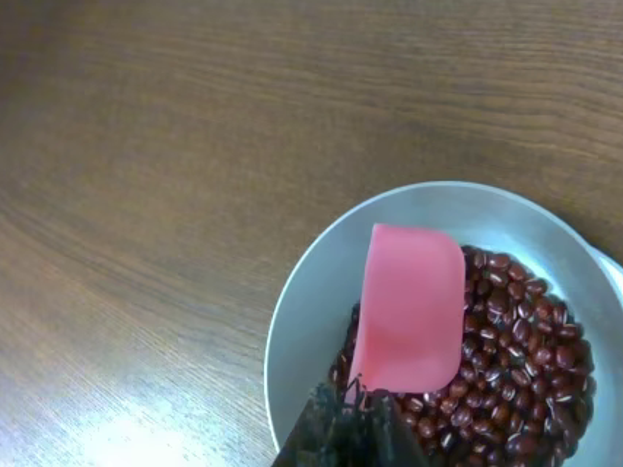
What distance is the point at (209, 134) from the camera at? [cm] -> ~35.5 centimeters
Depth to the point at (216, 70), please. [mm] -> ~370 millimeters
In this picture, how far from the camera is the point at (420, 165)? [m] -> ~0.257 meters
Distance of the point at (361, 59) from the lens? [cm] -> ~29.8 centimeters
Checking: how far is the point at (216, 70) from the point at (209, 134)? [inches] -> ~2.1 inches
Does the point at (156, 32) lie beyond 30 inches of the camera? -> no
